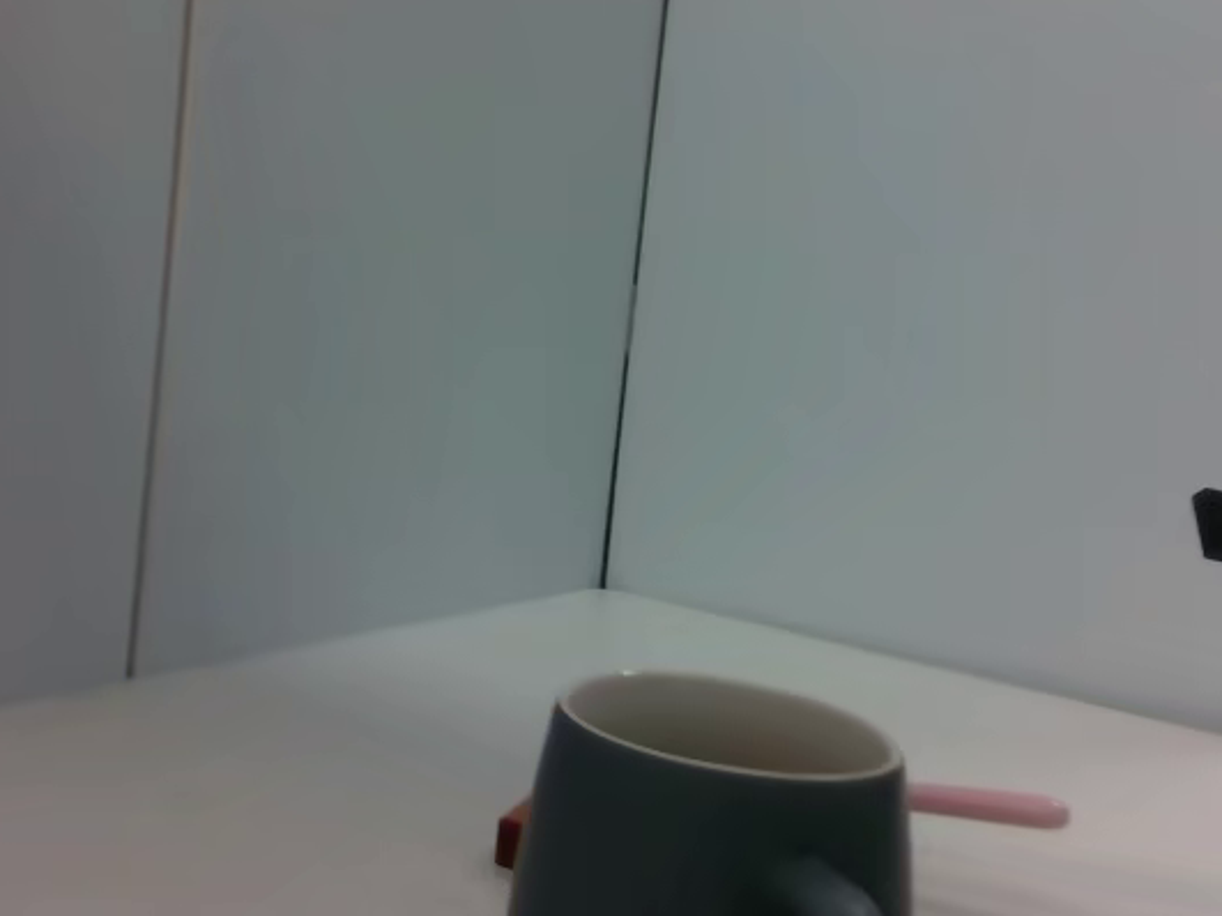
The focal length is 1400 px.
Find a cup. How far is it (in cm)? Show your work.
Pixel: (696, 795)
Endpoints: (535, 794), (905, 794)
Size in the image = 905 - 535 = 370 px
Physical size ≈ 7.9 cm
Depth = focal length * physical size / size in the image = 1400 * 7.9 / 370 = 29.9 cm
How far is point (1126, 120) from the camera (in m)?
0.771
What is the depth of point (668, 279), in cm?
93.1
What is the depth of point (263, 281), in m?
0.655
